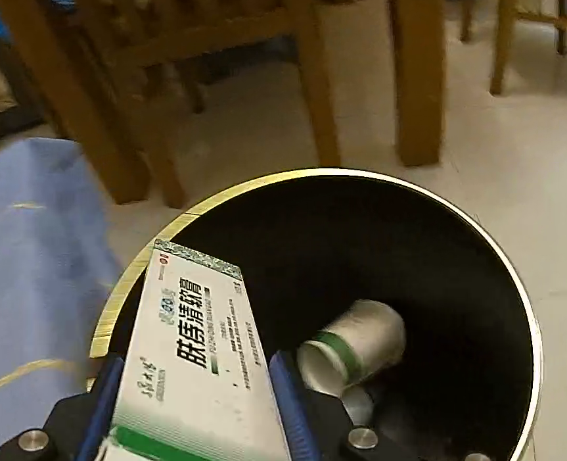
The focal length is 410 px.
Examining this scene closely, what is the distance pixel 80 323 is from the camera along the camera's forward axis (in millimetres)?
218

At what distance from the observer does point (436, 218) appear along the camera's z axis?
24.9 centimetres

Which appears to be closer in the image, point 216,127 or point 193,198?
point 193,198

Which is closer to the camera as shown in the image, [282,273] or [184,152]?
[282,273]

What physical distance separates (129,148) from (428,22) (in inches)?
28.36

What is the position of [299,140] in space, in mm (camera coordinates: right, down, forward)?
(46, -232, 1035)

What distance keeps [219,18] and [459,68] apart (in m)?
0.90

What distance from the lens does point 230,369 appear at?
0.11 metres

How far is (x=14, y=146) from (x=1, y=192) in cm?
8.1

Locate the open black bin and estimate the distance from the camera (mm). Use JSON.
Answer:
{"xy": [323, 173], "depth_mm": 273}

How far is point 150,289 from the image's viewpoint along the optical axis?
0.474 ft

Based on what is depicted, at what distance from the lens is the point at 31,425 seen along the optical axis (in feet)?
0.49

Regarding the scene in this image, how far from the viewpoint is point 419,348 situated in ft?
0.97

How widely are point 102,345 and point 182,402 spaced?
142 millimetres

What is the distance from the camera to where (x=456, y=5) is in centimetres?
149.5

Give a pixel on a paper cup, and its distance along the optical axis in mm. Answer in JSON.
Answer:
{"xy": [356, 342], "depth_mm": 309}

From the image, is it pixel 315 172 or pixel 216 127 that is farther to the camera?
pixel 216 127

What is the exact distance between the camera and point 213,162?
103.6 centimetres

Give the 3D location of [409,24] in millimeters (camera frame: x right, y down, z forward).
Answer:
(245, -367, 641)
